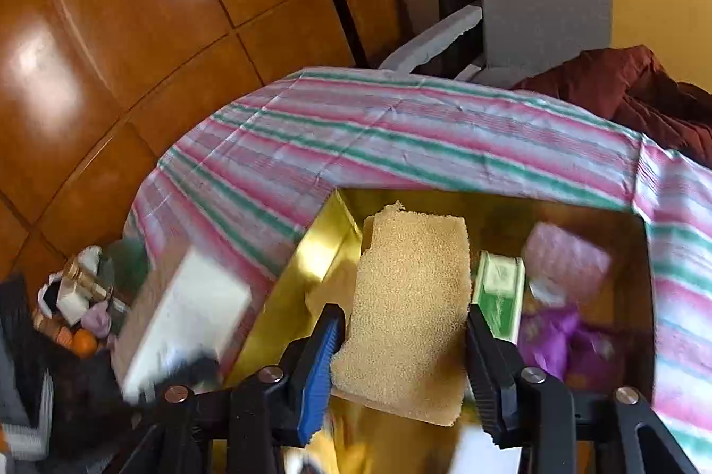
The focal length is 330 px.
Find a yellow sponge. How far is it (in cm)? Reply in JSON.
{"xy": [400, 358], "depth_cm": 9.9}
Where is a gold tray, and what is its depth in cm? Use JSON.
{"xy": [409, 452], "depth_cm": 19.0}
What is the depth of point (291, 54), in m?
0.90
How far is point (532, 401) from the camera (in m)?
0.07
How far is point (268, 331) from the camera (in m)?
0.24
